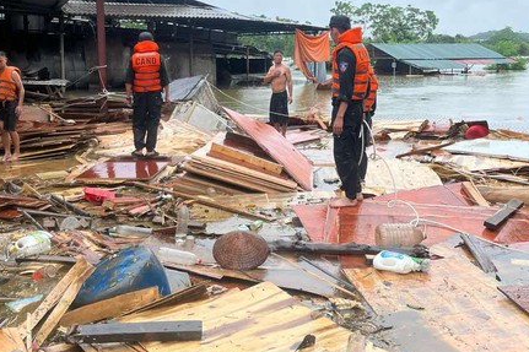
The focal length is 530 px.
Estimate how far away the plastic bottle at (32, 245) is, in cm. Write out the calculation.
Endpoints: (7, 248), (51, 239)
Actual span ≈ 38.0 cm
Span in pixels = √((51 − 7)² + (248 − 239)²) = 45 px
Distance from the camera = focal length × actual span ÷ span in pixels = 530 × 38.0 ÷ 45 = 447.6 cm
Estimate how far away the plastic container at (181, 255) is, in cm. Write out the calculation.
Endpoints: (157, 254), (200, 261)
Actual span ≈ 36.2 cm
Span in pixels = √((200 − 157)² + (261 − 254)²) = 44 px
Distance from the camera = focal length × actual span ÷ span in pixels = 530 × 36.2 ÷ 44 = 436.0 cm
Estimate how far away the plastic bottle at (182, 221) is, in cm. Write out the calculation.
Endpoints: (184, 204), (180, 243)
Actual span ≈ 38.5 cm
Span in pixels = √((184 − 180)² + (243 − 204)²) = 39 px
Distance from the camera = focal length × actual span ÷ span in pixels = 530 × 38.5 ÷ 39 = 523.2 cm
